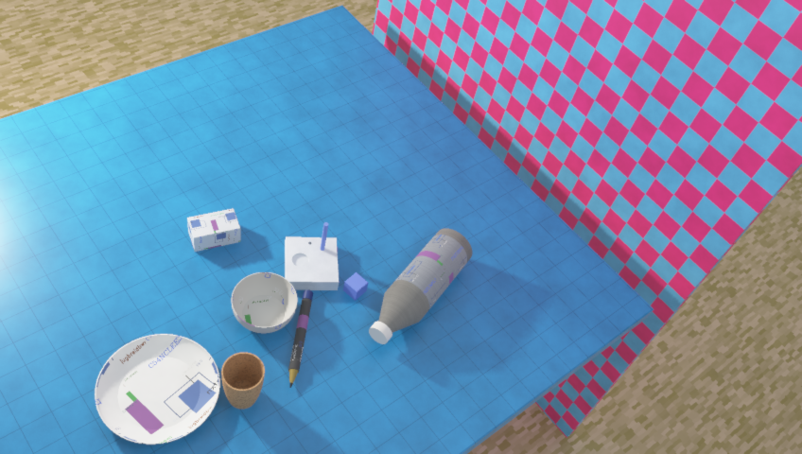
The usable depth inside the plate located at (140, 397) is 1.6 cm.
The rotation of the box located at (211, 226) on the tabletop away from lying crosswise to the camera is 23°.
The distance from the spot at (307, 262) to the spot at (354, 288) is 8.1 cm.
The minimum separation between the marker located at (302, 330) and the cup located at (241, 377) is 4.0 cm.
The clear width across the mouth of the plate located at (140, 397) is 14.7 cm.
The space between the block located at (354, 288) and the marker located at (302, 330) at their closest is 4.5 cm.
